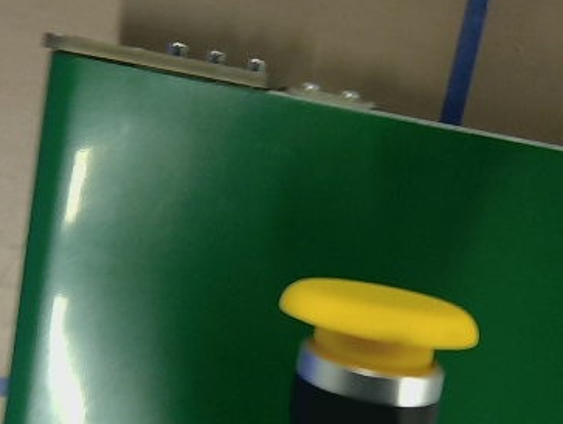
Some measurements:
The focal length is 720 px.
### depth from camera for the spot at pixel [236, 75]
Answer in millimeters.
About 250 mm from the camera.

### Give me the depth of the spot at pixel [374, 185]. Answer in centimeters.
25.3 cm or so.

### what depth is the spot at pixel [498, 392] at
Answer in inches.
Roughly 10.5 in.

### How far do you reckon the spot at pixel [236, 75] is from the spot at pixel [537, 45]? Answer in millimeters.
The distance is about 143 mm.

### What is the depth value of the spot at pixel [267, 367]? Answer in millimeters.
That's 263 mm.

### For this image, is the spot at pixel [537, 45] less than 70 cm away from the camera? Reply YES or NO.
YES

